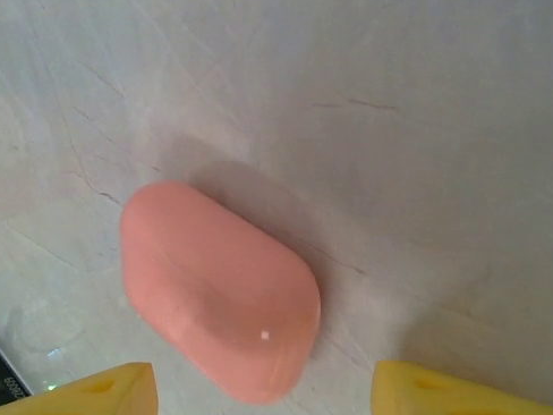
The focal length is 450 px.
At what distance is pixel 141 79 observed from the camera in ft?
0.40

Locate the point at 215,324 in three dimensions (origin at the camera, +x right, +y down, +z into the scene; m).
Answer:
(-0.014, 0.026, 0.099)

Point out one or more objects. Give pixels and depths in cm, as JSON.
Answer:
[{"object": "coral-pink charging case", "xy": [221, 289], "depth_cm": 9.5}]

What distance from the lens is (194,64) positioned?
0.349 feet

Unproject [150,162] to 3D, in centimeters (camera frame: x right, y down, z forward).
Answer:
(-3.7, -1.3, 13.1)

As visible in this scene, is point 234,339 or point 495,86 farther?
point 234,339

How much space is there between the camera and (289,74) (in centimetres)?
9.1

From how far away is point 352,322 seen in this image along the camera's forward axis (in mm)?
101

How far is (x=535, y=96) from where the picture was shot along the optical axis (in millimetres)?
66

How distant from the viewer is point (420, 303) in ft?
0.29

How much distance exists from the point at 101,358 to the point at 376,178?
17.7 centimetres

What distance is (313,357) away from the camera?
11.4 cm

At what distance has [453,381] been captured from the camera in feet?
0.26

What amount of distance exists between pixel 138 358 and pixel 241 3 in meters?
0.15

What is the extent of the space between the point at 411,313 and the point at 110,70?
0.10 m

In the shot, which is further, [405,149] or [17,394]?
[17,394]

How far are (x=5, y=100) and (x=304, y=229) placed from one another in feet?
0.50

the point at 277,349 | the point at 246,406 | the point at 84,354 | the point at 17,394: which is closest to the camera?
the point at 277,349
